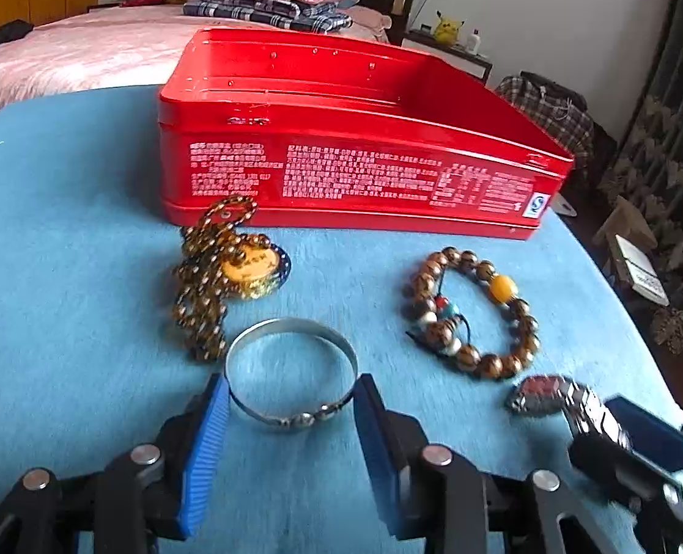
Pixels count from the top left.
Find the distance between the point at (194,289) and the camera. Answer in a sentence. Measured from the camera, the point at (194,289) is 12.8 cm away.
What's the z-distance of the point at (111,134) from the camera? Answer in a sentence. Measured from the camera, the point at (111,134) is 23.8 cm away.
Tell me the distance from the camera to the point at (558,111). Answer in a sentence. The depth of the point at (558,111) is 168.8 cm.
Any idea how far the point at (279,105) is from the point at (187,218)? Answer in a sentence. Going straight from the point at (279,105) to the point at (187,218) covers 7.3 cm.
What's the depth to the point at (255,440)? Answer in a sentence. The z-distance from the camera to the point at (255,440) is 11.4 cm.
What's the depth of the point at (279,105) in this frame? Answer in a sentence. By my estimate, the point at (279,105) is 14.5 cm from the camera.
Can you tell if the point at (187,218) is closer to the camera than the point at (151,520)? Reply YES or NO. NO
